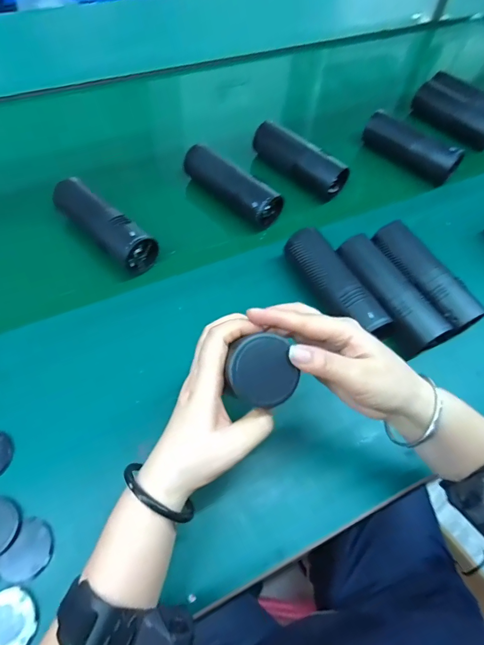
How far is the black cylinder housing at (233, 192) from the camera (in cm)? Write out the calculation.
Edges: (185, 154), (278, 217)
True size ≈ 16.4 cm
Apparent size = √((278 − 185)² + (217 − 154)²) = 112 px
Focal length ≈ 380 px
Distance from the camera = focal length × true size ÷ apparent size = 380 × 16.4 ÷ 112 = 55.6 cm
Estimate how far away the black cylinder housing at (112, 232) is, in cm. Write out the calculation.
Edges: (57, 183), (152, 265)
True size ≈ 16.5 cm
Apparent size = √((152 − 57)² + (265 − 183)²) = 125 px
Distance from the camera = focal length × true size ÷ apparent size = 380 × 16.5 ÷ 125 = 50.2 cm
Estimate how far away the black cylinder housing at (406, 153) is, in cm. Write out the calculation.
Edges: (364, 127), (454, 170)
True size ≈ 16.7 cm
Apparent size = √((454 − 364)² + (170 − 127)²) = 100 px
Distance from the camera = focal length × true size ÷ apparent size = 380 × 16.7 ÷ 100 = 63.5 cm
